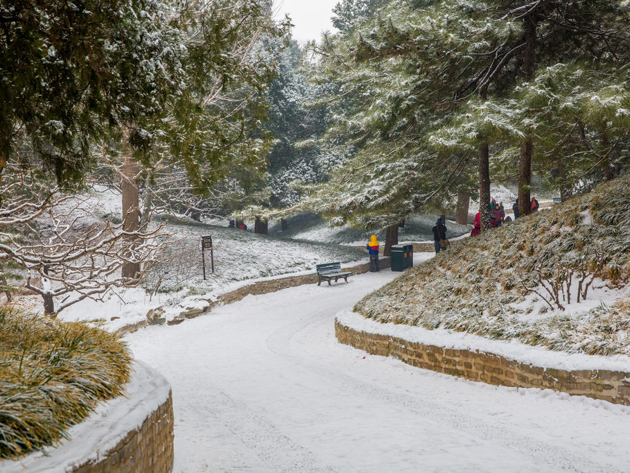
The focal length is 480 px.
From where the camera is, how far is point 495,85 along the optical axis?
1203 centimetres

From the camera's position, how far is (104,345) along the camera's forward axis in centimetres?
463

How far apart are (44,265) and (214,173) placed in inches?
115

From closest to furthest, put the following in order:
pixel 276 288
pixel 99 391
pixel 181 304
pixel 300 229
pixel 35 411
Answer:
pixel 35 411 < pixel 99 391 < pixel 181 304 < pixel 276 288 < pixel 300 229

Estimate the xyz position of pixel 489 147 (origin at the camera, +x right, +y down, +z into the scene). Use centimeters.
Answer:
(587, -300, 1632)

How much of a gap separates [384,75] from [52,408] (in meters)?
12.1

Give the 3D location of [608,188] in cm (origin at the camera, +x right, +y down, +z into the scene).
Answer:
(548, -90, 908)

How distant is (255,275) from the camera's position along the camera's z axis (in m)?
17.5

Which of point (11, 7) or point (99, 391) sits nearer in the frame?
point (99, 391)

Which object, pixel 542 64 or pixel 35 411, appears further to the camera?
pixel 542 64

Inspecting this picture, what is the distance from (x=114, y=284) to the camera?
8261 mm

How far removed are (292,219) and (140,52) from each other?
3103cm

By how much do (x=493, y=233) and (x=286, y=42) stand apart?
609 cm

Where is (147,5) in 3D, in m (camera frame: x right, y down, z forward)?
(-1.93, -2.67, 5.60)

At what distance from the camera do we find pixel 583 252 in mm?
7789

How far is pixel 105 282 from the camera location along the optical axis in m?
7.98

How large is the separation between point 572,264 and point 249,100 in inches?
224

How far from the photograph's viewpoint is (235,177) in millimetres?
26703

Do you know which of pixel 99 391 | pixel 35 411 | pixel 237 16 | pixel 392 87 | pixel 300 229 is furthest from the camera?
pixel 300 229

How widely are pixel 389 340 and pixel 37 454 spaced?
6704 mm

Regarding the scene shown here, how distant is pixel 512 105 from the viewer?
9.63 metres

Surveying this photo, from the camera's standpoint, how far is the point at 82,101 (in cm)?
553
